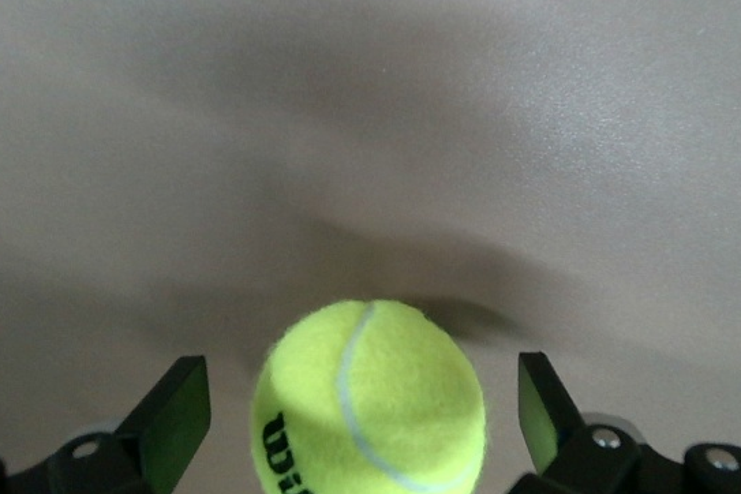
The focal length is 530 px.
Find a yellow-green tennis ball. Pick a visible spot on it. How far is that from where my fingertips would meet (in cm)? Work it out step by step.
Where the fingertips would meet: pixel (364, 367), depth ≈ 16.4 cm
Yellow-green tennis ball: pixel (366, 412), depth ≈ 13.7 cm
Forward = object depth - fingertip depth = 13.7 - 16.4 = -2.7 cm
Right of the fingertips ≈ 0.2 cm
Down from the fingertips ≈ 0.2 cm
Straight-line distance = sqrt(forward^2 + right^2 + down^2) = sqrt((-2.7)^2 + 0.2^2 + 0.2^2) = 2.7 cm
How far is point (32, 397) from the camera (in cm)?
20.5
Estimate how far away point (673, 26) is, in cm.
16.6
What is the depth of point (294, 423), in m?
0.139
